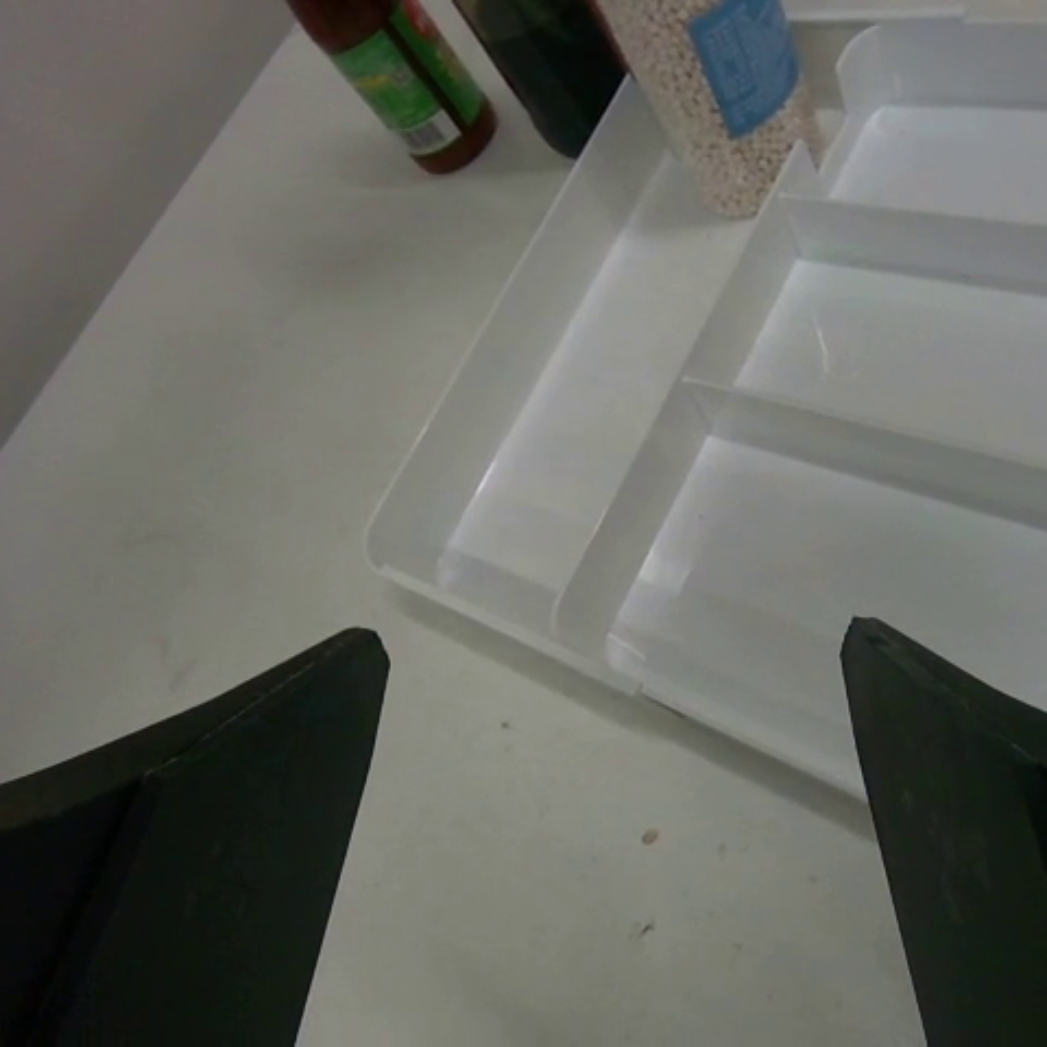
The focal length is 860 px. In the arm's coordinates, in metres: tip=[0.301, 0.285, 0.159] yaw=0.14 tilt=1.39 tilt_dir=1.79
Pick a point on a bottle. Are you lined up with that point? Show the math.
Bottle: pixel (387, 44)
Spot straight below the gripper: (816, 794)
Gap right in the picture ≈ -0.142 m
Gap up in the picture ≈ 0.342 m
Picture right, in the arm's axes = (cos(yaw), sin(yaw)) = (cos(0.14), sin(0.14)) = (0.990, 0.140)
Picture up, in the arm's axes = (-sin(yaw), cos(yaw)) = (-0.140, 0.990)
Move = gap right × picture right + gap up × picture up = -0.142 × (0.990, 0.140) + 0.342 × (-0.140, 0.990) = (-0.188, 0.319) m
Target = tip + move = (0.301, 0.285) + (-0.188, 0.319) = (0.113, 0.604) m
Length of the move = √((-0.188)² + 0.319²) = 0.370 m
Lined up (within 0.02 m)? 0.370 ≥ 0.02, so no
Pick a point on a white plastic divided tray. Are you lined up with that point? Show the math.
White plastic divided tray: pixel (997, 398)
Spot straight below the gripper: (816, 794)
Gap right in the picture ≈ 0.077 m
Gap up in the picture ≈ 0.118 m
Picture right, in the arm's axes = (cos(yaw), sin(yaw)) = (cos(0.14), sin(0.14)) = (0.990, 0.140)
Picture up, in the arm's axes = (-sin(yaw), cos(yaw)) = (-0.140, 0.990)
Move = gap right × picture right + gap up × picture up = 0.077 × (0.990, 0.140) + 0.118 × (-0.140, 0.990) = (0.060, 0.128) m
Target = tip + move = (0.301, 0.285) + (0.060, 0.128) = (0.361, 0.413) m
Length of the move = √(0.060² + 0.128²) = 0.141 m
Lined up (within 0.02 m)? 0.141 ≥ 0.02, so no
